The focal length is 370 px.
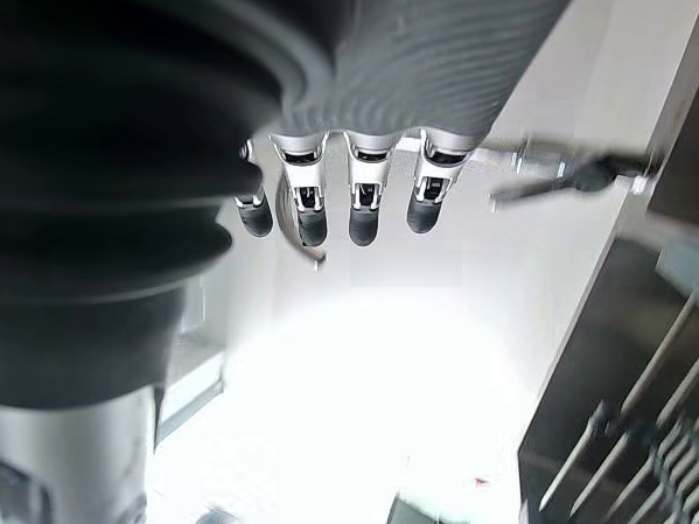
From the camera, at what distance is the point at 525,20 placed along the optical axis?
0.224 ft

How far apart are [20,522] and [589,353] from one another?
2.070ft

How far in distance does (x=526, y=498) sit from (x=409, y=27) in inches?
24.32

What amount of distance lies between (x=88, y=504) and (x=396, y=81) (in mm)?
99

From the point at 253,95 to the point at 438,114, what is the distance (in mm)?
46

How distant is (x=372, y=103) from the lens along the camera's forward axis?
3.26 inches

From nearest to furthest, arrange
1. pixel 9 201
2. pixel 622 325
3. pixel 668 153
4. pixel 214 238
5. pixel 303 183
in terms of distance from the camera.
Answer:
pixel 9 201
pixel 214 238
pixel 303 183
pixel 668 153
pixel 622 325

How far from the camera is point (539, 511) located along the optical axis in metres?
0.48

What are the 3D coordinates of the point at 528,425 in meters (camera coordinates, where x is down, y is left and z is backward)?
(0.269, -0.292, -0.604)

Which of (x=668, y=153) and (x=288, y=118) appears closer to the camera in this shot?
(x=288, y=118)

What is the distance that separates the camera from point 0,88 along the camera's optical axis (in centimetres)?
4.2

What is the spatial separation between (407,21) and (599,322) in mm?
581

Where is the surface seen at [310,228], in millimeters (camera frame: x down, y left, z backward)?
(-18, 21, -201)

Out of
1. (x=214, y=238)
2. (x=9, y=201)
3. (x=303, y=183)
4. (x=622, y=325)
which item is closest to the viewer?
(x=9, y=201)

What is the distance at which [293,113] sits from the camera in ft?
0.27

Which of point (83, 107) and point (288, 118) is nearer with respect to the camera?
point (83, 107)

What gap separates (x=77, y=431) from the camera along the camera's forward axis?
0.186 feet

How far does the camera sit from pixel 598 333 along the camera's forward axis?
52.7cm

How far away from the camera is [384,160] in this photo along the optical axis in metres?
0.14

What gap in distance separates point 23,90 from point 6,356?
36 millimetres

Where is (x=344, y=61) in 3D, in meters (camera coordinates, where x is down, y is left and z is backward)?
(-0.037, 0.001, -0.071)

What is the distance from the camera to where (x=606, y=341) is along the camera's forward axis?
0.52 metres

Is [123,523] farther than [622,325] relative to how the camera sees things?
No
